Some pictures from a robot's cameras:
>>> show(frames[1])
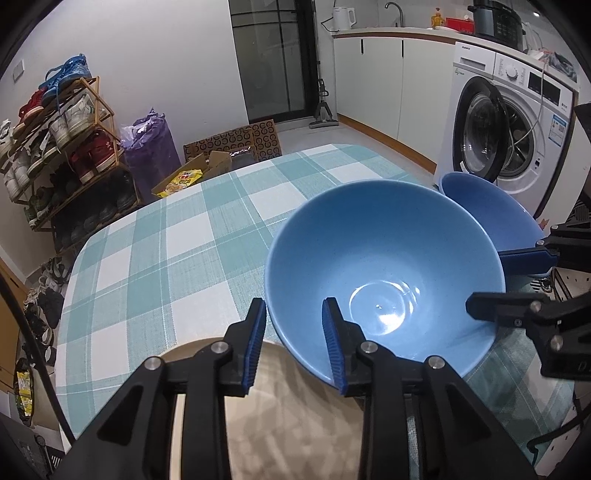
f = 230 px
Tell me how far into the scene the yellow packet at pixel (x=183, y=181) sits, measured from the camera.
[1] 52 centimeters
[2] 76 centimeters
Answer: 2
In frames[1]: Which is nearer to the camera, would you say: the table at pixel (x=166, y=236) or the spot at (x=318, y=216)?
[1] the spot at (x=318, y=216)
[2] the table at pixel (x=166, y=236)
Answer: 1
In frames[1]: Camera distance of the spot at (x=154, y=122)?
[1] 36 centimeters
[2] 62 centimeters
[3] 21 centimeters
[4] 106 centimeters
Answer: 2
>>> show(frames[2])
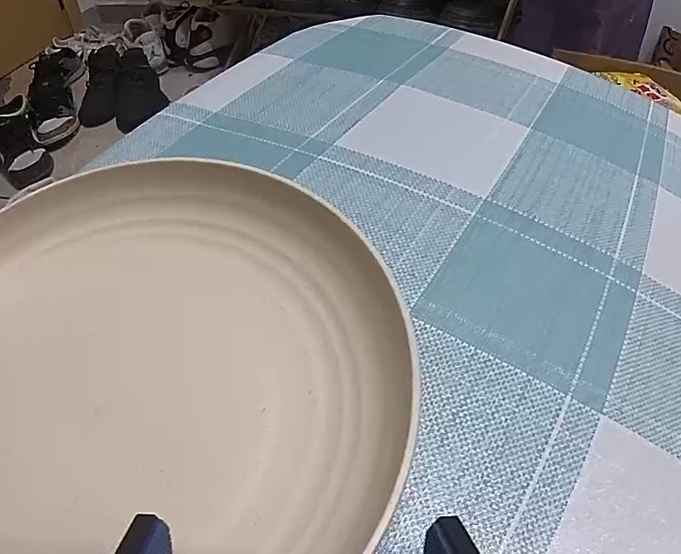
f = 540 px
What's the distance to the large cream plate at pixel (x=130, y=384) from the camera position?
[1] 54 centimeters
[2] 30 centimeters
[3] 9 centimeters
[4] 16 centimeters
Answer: 4
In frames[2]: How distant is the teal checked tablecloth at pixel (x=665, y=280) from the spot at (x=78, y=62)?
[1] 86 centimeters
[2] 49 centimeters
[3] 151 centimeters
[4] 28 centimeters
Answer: 3
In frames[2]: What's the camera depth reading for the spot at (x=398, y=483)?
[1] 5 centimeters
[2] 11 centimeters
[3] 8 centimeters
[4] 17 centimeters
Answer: 2
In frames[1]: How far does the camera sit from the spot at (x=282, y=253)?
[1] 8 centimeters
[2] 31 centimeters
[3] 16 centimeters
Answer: 3
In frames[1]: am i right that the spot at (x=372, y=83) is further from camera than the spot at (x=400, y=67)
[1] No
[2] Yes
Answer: 2
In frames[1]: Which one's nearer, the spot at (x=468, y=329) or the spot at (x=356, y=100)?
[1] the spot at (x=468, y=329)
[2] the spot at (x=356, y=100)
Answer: 1
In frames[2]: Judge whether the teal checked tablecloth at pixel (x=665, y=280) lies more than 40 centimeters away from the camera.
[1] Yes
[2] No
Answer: 2
